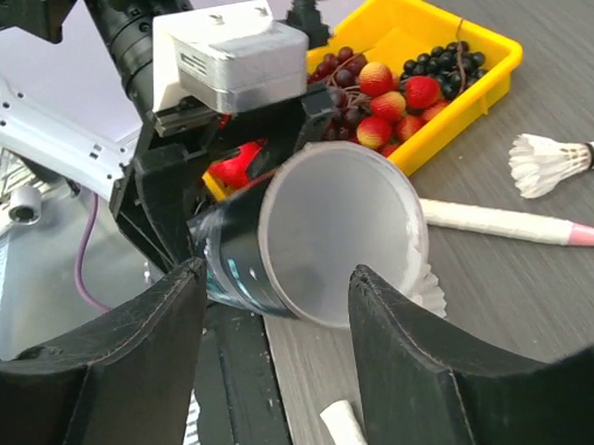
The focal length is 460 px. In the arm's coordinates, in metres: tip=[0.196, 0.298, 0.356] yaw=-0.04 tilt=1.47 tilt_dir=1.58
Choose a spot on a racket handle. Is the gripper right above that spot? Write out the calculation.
Racket handle: pixel (533, 227)
Spot straight below the gripper: (285, 279)
Gap right in the picture ~ 0.120 m
Gap up in the picture ~ 0.165 m
Picture right, in the arm's axes = (cos(yaw), sin(yaw)) = (cos(-0.04), sin(-0.04)) = (0.999, -0.040)
Picture up, in the arm's axes = (-sin(yaw), cos(yaw)) = (0.040, 0.999)
Move = gap right * picture right + gap up * picture up = 0.120 * (0.999, -0.040) + 0.165 * (0.040, 0.999) = (0.126, 0.160) m
Goal = tip + move = (0.196, 0.298) + (0.126, 0.160) = (0.322, 0.458) m
Length of the move = sqrt(0.126**2 + 0.160**2) = 0.204 m
Lined up (within 0.02 m)? 0.204 >= 0.02, so no
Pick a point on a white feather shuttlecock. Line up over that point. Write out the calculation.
White feather shuttlecock: pixel (541, 162)
Spot straight below the gripper: (285, 279)
Gap right in the picture ~ 0.140 m
Gap up in the picture ~ 0.215 m
Picture right, in the arm's axes = (cos(yaw), sin(yaw)) = (cos(-0.04), sin(-0.04)) = (0.999, -0.040)
Picture up, in the arm's axes = (-sin(yaw), cos(yaw)) = (0.040, 0.999)
Move = gap right * picture right + gap up * picture up = 0.140 * (0.999, -0.040) + 0.215 * (0.040, 0.999) = (0.148, 0.209) m
Goal = tip + move = (0.196, 0.298) + (0.148, 0.209) = (0.344, 0.507) m
Length of the move = sqrt(0.148**2 + 0.209**2) = 0.256 m
Already lined up (within 0.02 m)? 0.256 >= 0.02, so no
